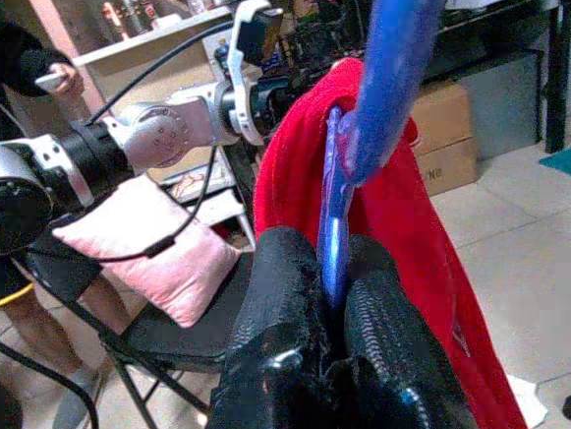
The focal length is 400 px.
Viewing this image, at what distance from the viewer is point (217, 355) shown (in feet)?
2.795

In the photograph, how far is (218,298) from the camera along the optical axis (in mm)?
972

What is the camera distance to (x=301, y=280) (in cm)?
6.9

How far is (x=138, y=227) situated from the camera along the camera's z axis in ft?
3.019

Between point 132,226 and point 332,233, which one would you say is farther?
point 132,226

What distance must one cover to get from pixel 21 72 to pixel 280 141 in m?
1.045

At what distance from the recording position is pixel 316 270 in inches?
2.89

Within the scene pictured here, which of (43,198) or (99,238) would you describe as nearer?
(43,198)

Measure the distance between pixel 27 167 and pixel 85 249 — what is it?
657mm

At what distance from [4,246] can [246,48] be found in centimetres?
24.7

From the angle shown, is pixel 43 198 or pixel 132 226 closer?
pixel 43 198

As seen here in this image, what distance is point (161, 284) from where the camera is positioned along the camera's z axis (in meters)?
0.933

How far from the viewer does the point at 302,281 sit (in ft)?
0.227

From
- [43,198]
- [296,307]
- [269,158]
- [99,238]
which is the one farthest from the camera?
[99,238]

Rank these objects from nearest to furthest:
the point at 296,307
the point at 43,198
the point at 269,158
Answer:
the point at 296,307
the point at 269,158
the point at 43,198

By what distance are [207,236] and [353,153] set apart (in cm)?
95.1

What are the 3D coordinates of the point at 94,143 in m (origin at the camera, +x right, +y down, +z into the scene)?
(-0.160, -0.060, 0.332)

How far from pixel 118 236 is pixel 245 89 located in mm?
667

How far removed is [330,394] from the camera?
58 mm

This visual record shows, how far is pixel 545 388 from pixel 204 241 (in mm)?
848

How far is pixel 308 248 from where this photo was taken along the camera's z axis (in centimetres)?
8.0

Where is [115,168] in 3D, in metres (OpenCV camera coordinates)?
(-0.148, -0.040, 0.346)

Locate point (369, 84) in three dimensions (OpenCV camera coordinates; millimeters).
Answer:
(13, -21, 63)
